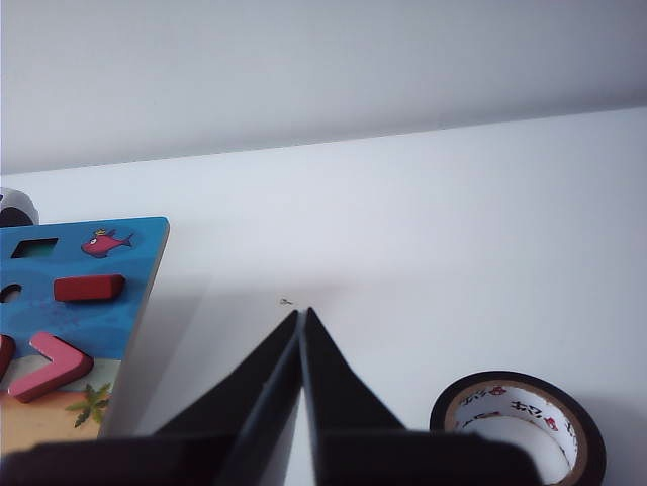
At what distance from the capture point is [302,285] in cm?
32.0

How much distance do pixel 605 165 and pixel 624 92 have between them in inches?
6.90

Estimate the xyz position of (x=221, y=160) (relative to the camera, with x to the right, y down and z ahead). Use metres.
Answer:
(-0.124, -0.094, 0.533)

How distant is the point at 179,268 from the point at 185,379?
115 mm

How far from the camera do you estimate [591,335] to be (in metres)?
0.26

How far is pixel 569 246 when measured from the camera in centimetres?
33.2

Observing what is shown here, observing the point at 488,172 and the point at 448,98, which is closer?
the point at 488,172

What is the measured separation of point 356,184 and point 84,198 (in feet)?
0.93

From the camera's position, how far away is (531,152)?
476 mm

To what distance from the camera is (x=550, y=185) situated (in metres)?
0.41

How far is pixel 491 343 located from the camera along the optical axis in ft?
0.85

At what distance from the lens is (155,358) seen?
27.3 cm

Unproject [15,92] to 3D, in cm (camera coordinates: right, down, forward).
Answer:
(-38.0, -18.0, 55.7)

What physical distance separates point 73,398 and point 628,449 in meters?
0.25

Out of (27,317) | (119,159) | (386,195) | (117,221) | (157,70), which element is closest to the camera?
(27,317)

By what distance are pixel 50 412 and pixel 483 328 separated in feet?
0.75

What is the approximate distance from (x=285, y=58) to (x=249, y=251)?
0.893 feet

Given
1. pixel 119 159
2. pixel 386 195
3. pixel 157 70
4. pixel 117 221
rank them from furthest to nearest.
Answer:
pixel 119 159 → pixel 157 70 → pixel 386 195 → pixel 117 221

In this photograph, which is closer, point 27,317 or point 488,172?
point 27,317

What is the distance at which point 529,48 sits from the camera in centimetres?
51.9

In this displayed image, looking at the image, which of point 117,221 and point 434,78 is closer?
point 117,221

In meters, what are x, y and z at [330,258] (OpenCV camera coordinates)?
(0.001, 0.013, 0.345)

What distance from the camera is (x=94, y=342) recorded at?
23.2cm
